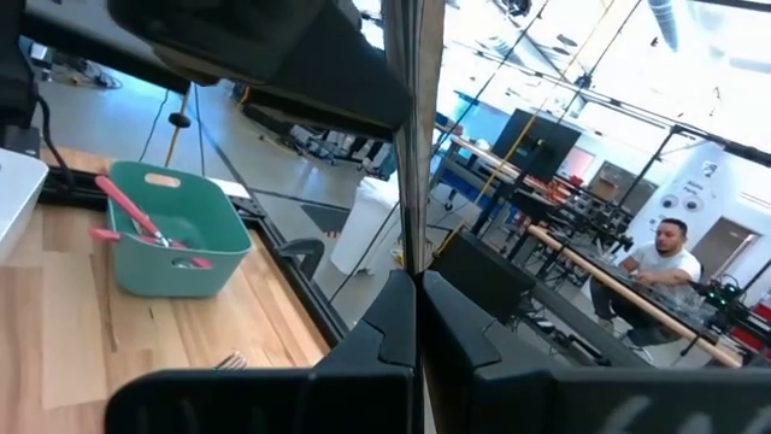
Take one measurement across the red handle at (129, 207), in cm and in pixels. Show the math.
True span ≈ 9.7 cm
Edges: (97, 176), (156, 233)
Span in the image = √((156 - 97)² + (233 - 176)²) = 82 px
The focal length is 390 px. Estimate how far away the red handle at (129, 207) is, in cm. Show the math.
Distance = focal length · true span / span in the image = 390 · 9.7 / 82 = 46.1 cm
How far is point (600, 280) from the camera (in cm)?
232.4
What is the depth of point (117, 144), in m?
2.513
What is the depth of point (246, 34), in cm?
10.6
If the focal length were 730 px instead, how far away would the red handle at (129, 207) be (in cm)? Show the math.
Distance = focal length · true span / span in the image = 730 · 9.7 / 82 = 86.4 cm
